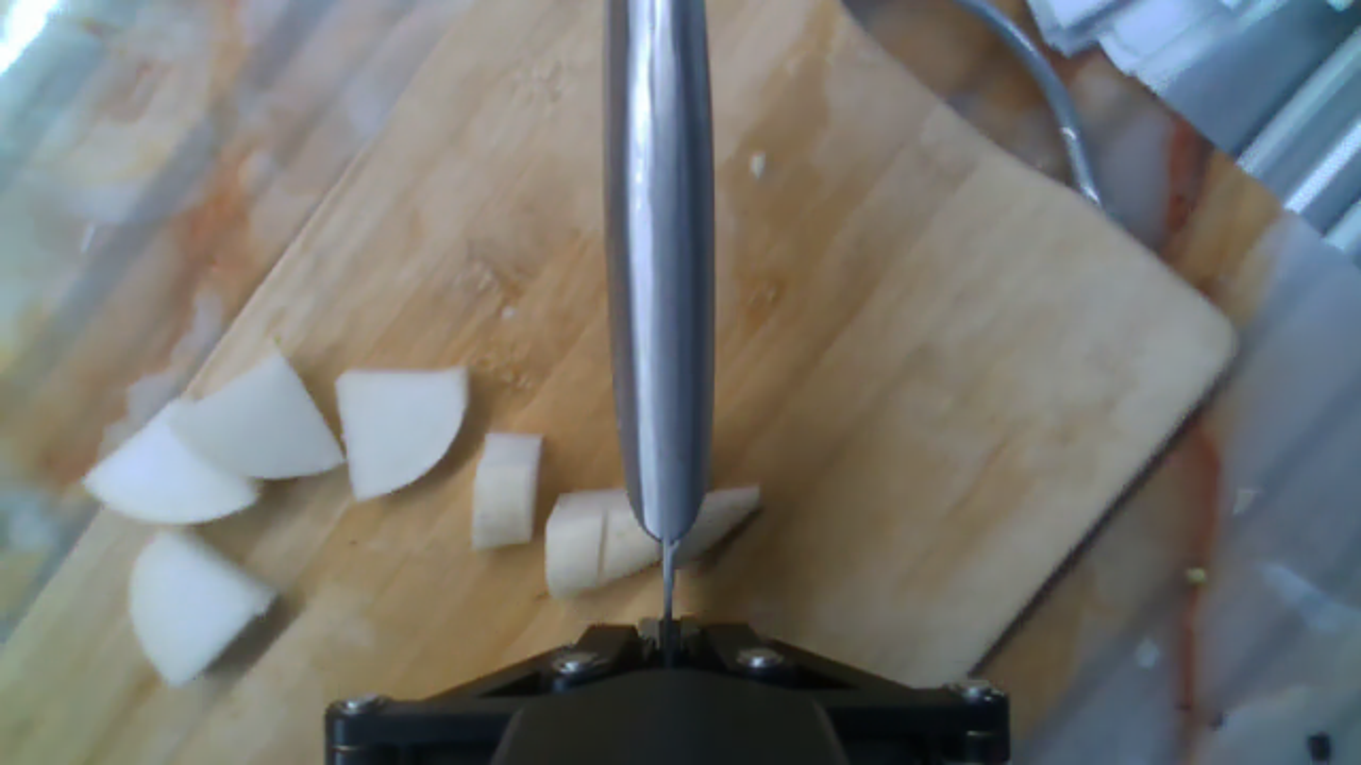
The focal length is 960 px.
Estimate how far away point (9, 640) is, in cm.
27.7
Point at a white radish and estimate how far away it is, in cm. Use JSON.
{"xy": [196, 598], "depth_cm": 26.2}
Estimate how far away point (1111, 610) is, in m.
0.309
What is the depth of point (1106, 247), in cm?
27.8
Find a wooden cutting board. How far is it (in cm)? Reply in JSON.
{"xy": [970, 353], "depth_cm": 28.0}
